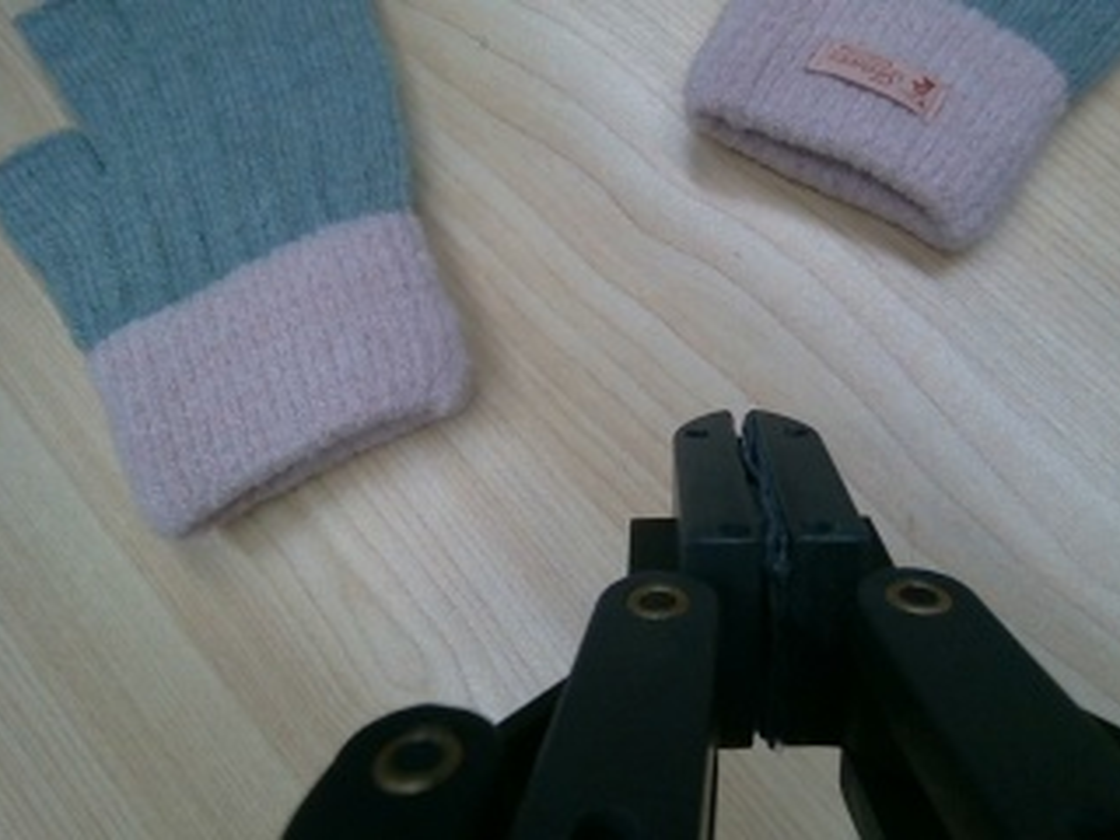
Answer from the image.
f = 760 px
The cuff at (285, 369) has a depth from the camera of 173 millimetres.
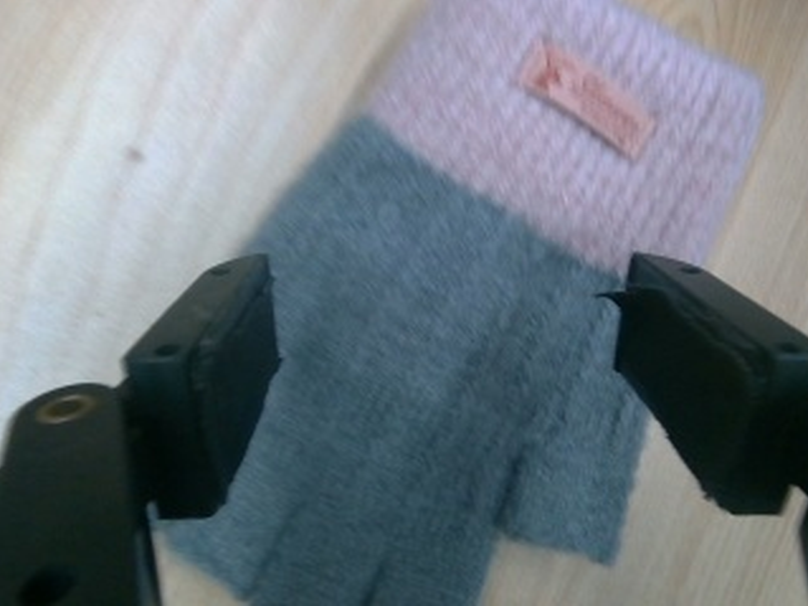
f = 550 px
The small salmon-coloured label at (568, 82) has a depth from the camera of 155 millimetres.
